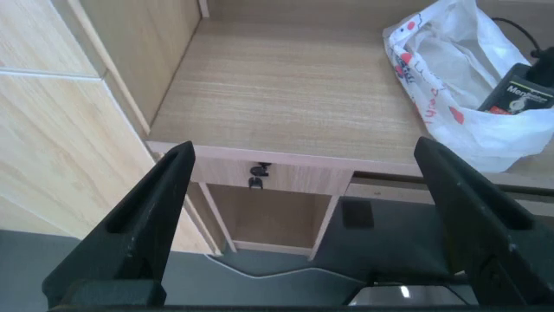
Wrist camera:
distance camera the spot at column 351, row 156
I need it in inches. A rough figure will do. ~16 inches
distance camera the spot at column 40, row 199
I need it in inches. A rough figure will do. ~26 inches
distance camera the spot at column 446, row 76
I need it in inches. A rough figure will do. ~19 inches
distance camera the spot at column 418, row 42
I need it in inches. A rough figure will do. ~21 inches
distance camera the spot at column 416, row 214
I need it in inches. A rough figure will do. ~44 inches
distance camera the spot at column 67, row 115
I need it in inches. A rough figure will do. ~15 inches
